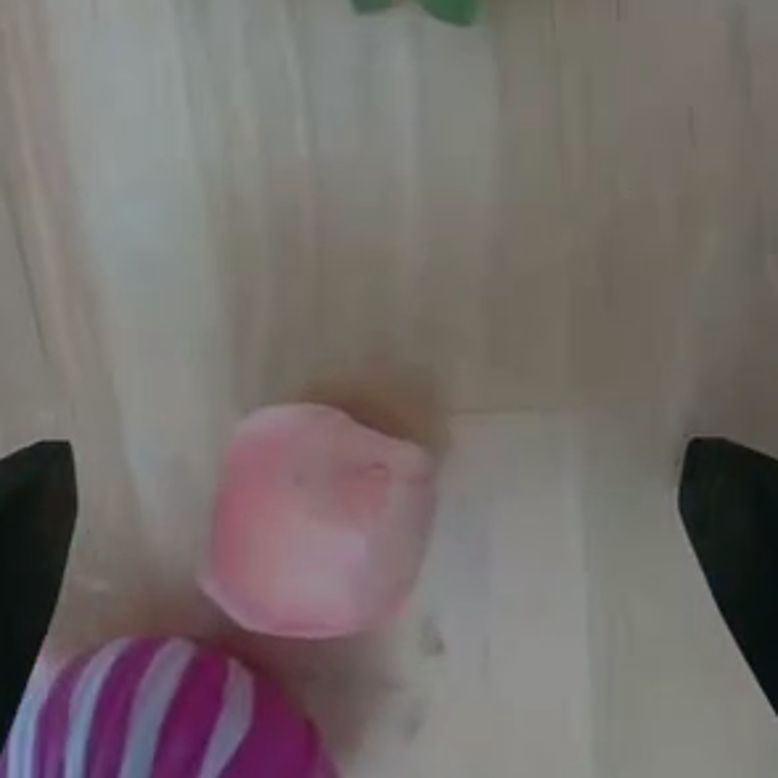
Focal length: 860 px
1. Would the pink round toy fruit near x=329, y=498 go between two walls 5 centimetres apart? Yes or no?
yes
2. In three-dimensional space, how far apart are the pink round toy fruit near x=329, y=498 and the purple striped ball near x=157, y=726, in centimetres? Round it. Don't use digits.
four centimetres
